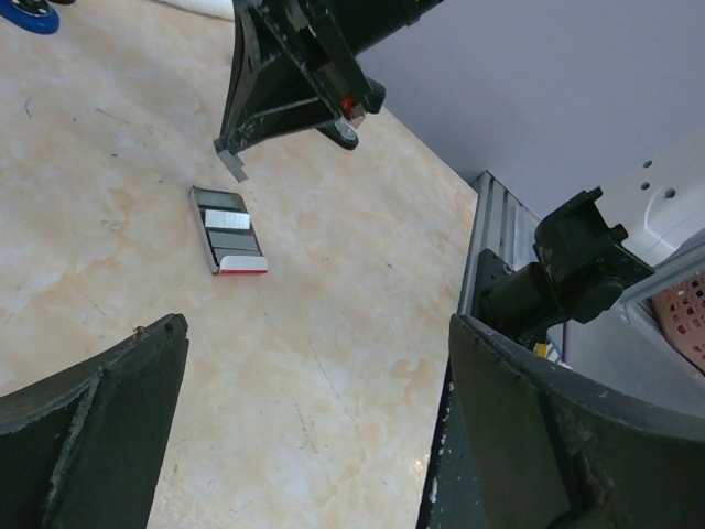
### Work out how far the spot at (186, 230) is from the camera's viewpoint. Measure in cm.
31.8 centimeters.

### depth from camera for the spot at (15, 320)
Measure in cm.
22.0 centimeters.

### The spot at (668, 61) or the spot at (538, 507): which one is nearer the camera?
The spot at (538, 507).

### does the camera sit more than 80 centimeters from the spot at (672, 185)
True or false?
False.

